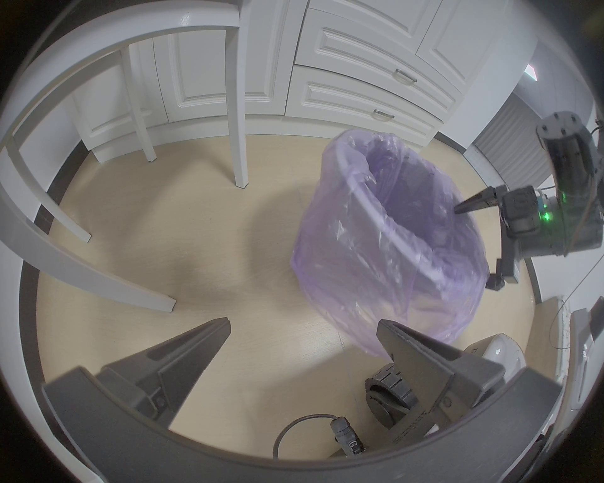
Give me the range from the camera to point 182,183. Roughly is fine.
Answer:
38cm
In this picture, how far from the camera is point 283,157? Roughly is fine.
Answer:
50cm
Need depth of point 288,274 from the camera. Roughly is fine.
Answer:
33cm
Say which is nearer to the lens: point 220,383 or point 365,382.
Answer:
point 220,383
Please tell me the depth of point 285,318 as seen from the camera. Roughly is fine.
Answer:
29cm
